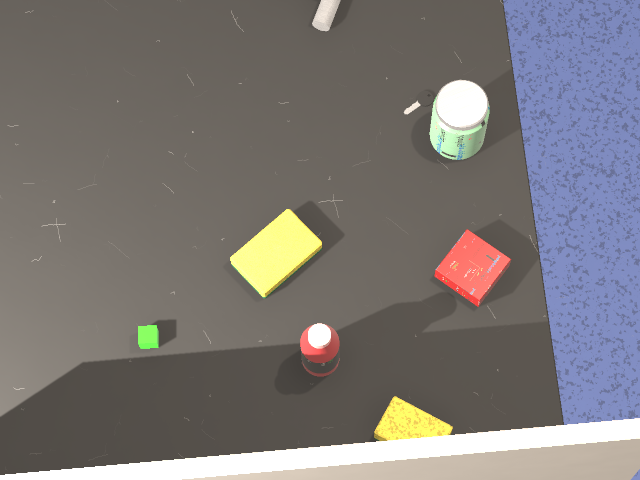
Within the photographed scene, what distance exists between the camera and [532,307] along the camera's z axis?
7.145ft

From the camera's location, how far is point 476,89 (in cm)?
216.9

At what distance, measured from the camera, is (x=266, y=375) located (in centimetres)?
215.0

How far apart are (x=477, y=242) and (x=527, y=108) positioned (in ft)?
3.189

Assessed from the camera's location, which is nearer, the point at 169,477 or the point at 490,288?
the point at 169,477

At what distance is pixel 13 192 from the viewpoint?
7.371 feet

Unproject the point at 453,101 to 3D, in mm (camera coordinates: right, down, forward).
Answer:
(181, -188, 2163)

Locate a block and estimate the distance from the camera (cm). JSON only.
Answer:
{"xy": [148, 336], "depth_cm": 214.5}

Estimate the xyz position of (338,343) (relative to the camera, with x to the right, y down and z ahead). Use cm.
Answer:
(2.4, 13.5, 208.2)

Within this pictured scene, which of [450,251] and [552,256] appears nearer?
[450,251]

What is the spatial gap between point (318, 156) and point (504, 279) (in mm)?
315

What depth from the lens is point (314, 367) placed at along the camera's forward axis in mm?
2109

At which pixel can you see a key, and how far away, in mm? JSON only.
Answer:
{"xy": [420, 101], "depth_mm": 2283}

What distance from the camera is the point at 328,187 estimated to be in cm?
224.3

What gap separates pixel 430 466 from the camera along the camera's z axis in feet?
5.256

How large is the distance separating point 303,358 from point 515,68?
120.1cm

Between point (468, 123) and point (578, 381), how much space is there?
904mm

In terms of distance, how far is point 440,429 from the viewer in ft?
6.844

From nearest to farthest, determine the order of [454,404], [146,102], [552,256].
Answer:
[454,404] → [146,102] → [552,256]
